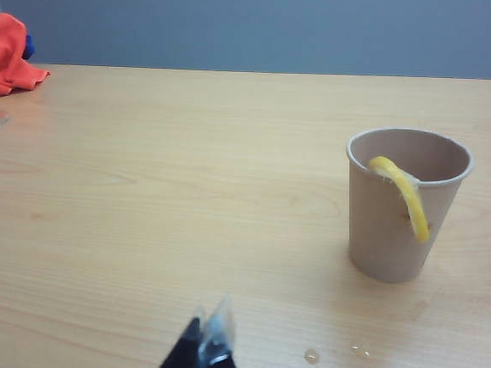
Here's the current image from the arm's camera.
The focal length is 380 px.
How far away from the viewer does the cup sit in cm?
I'd estimate 26.0 cm.
